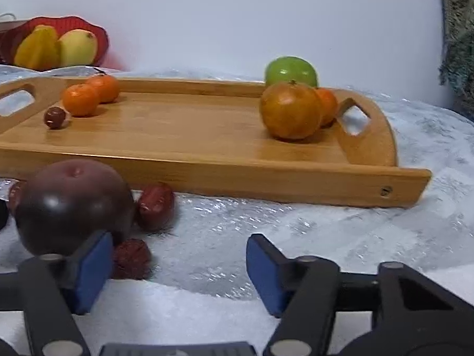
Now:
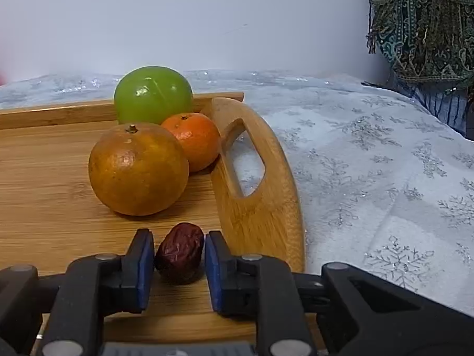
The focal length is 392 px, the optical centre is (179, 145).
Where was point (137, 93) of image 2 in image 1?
[281, 72]
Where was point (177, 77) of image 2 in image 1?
[308, 67]
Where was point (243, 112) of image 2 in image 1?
[352, 93]
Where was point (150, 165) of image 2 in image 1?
[305, 102]
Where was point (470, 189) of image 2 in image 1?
out of view
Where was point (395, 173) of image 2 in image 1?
[451, 149]
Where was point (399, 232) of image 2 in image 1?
[451, 174]
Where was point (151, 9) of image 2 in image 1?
[264, 28]
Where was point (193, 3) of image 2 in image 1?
[299, 28]
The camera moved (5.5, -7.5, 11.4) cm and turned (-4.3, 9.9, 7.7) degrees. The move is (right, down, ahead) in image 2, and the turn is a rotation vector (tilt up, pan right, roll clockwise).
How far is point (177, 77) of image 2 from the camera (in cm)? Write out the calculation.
In image 1: (308, 67)
Lens distortion: too large to triangulate
Depth ≈ 27.5 cm
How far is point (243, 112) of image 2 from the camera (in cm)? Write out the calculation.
In image 1: (352, 93)
Lens distortion: too large to triangulate
Depth ≈ 26.6 cm
